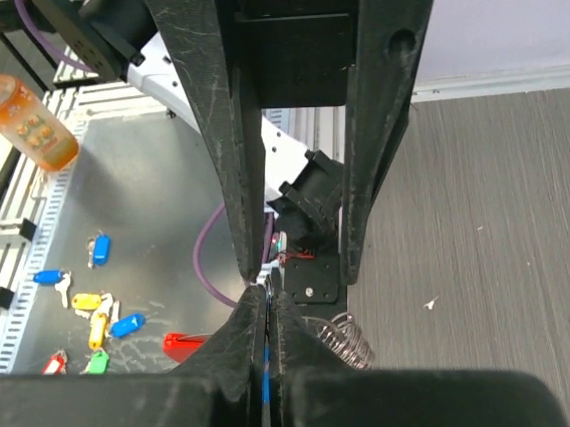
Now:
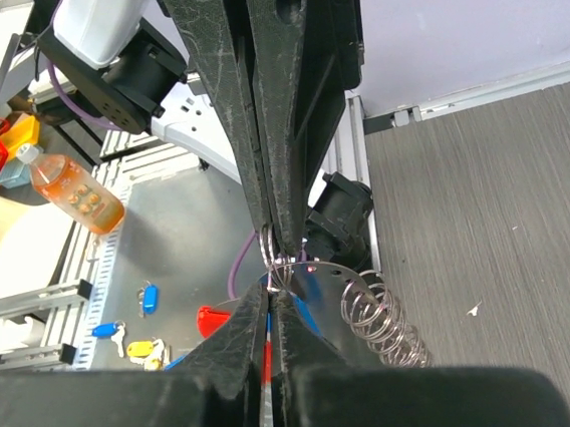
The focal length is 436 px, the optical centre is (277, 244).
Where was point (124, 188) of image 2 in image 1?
[80, 123]
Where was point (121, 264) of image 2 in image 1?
[71, 207]
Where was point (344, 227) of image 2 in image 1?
[321, 208]
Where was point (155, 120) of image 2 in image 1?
[132, 68]
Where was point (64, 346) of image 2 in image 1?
[1, 289]
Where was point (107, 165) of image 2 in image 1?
[62, 93]
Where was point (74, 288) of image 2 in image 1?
[16, 227]
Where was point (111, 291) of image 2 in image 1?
[58, 235]
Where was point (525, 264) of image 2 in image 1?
[484, 265]
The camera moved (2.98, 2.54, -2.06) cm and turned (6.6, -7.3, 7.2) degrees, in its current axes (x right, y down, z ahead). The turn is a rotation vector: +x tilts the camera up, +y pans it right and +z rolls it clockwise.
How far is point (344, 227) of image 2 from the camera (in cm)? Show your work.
In image 1: (321, 208)
Lens distortion: small
Corrected for the turn = (321, 208) rotated by (-6.6, 7.3, -7.2) degrees = (376, 249)
Parallax in x = 376 - 344 = 32 px
Pixels from centre = 376 - 277 = 99 px
Depth = (focal length * move right - pixels from centre * move ahead) / parallax = (436 * 2.98 - 99 * (-2.06)) / 32 = (1299.28 - (-203.94)) / 32 = 1503.22 / 32 = 47.0 cm
